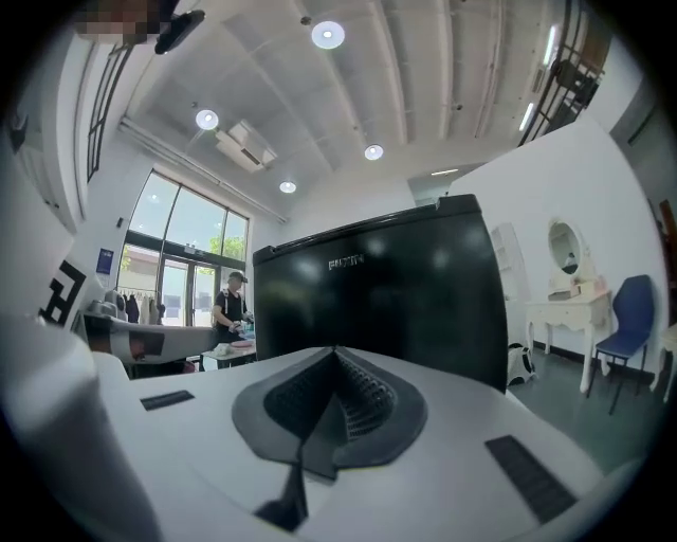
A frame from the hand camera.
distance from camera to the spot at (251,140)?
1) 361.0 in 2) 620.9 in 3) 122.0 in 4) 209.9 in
3
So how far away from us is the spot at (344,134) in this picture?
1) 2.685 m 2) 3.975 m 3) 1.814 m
2
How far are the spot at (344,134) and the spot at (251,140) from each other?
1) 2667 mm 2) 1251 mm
1
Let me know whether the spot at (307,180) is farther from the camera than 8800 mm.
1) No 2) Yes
1
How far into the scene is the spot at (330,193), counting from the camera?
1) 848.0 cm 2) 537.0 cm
2
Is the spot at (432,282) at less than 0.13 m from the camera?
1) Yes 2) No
2
